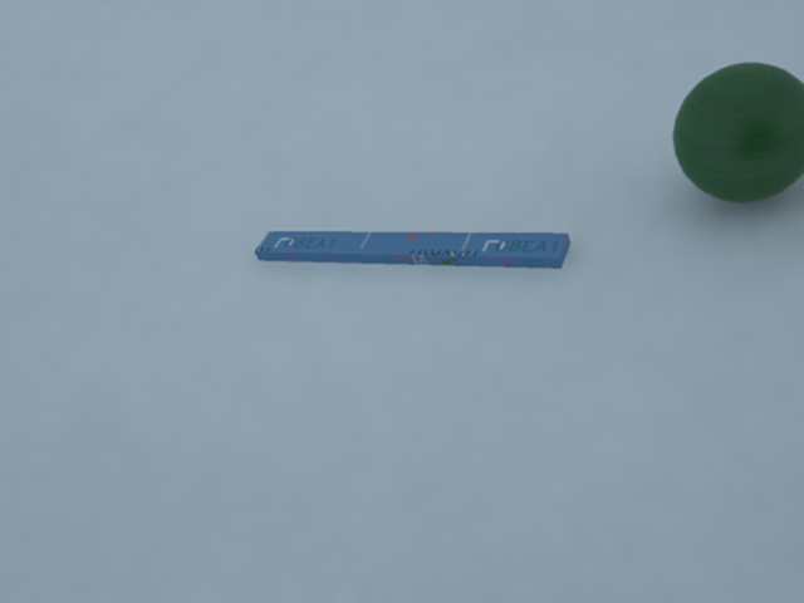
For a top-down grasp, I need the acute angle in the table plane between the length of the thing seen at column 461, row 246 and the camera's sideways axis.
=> 22 deg.
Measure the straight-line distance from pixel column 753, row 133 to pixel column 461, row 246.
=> 10.0 centimeters.
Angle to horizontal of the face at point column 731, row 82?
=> 11 deg.
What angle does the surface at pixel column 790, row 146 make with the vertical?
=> 13 deg.
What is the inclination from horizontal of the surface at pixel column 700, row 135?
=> 61 deg.
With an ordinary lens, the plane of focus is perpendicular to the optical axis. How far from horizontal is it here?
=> 51 deg.
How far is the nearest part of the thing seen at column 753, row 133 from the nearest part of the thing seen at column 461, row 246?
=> 4.1 centimeters.
